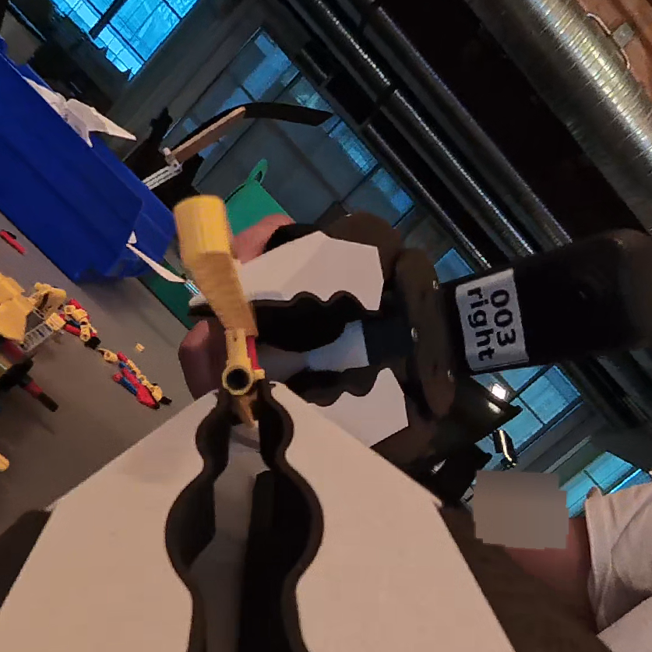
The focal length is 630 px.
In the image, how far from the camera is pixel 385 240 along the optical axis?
0.262 meters

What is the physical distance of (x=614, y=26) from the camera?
171.59 inches

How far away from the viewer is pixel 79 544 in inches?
3.15

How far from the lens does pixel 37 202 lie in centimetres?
57.8

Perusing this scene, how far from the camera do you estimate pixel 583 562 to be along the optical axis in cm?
42.8

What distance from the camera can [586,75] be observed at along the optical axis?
3.761m

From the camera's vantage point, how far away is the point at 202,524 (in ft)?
0.315

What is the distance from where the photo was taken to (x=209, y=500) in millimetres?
97

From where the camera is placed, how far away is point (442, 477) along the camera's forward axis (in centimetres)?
295.0
